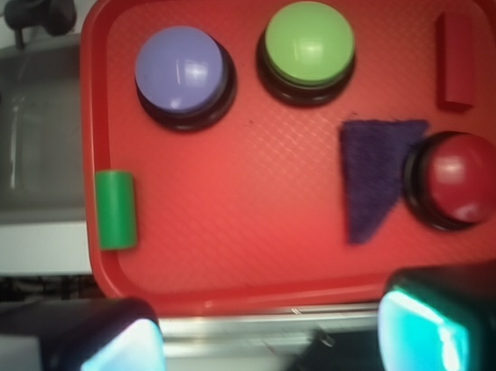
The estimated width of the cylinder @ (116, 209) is 1in.
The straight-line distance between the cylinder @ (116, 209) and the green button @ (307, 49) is 8in.
